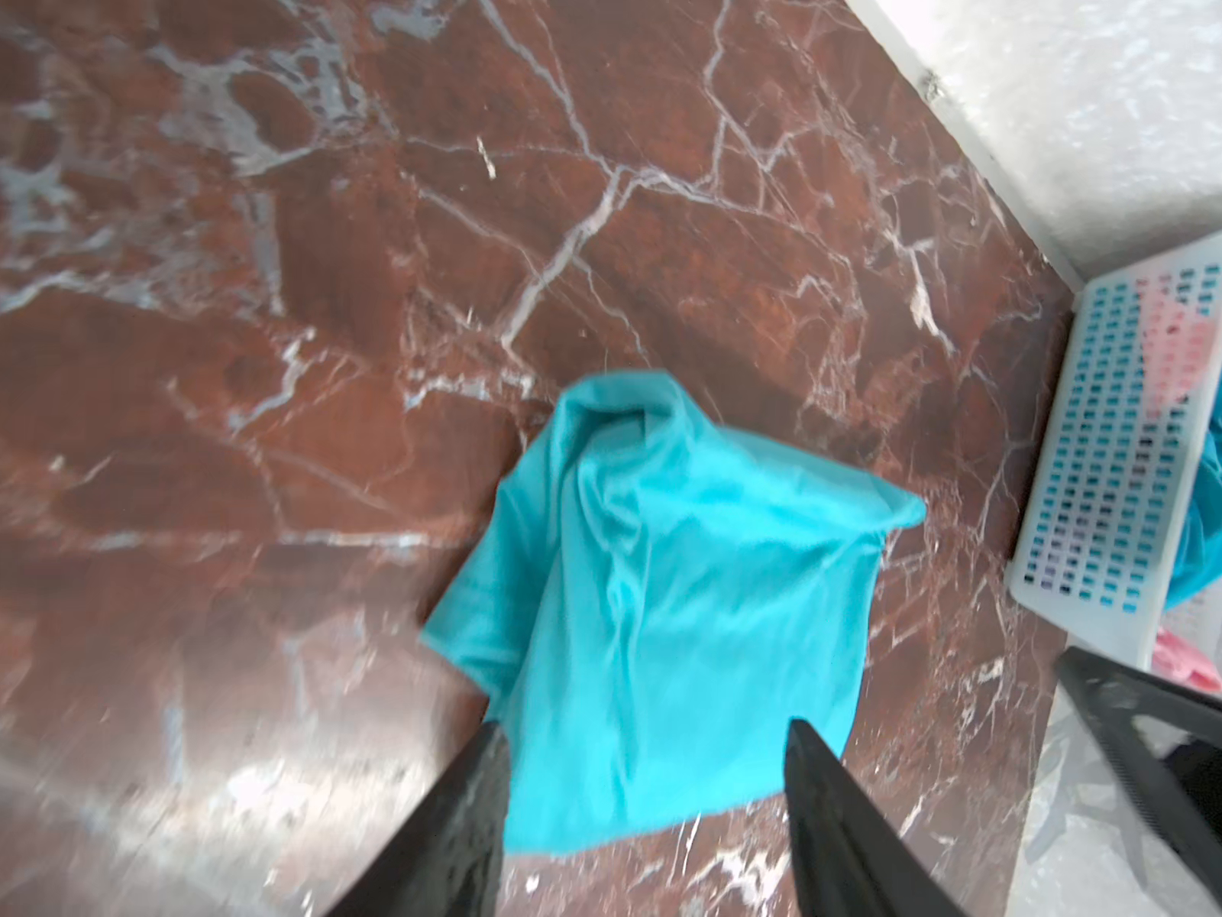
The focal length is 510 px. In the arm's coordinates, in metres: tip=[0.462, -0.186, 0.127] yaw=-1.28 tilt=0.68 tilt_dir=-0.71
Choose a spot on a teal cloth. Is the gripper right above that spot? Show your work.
Teal cloth: pixel (650, 613)
Going straight down, the gripper lands at: (469, 579)
Offset right in the picture ~ 0.060 m
Offset up in the picture ~ -0.017 m
Picture right, in the arm's axes = (cos(yaw), sin(yaw)) = (cos(-1.28), sin(-1.28)) = (0.287, -0.958)
Picture up, in the arm's axes = (-sin(yaw), cos(yaw)) = (0.958, 0.287)
Move = offset right * picture right + offset up * picture up = 0.060 * (0.287, -0.958) + (-0.017) * (0.958, 0.287) = (0.001, -0.062) m
New position = tip + move = (0.462, -0.186) + (0.001, -0.062) = (0.463, -0.248) m
Distance to move = sqrt(0.001**2 + (-0.062)**2) = 0.062 m
Lined up (within 0.02 m)? 0.062 >= 0.02, so no
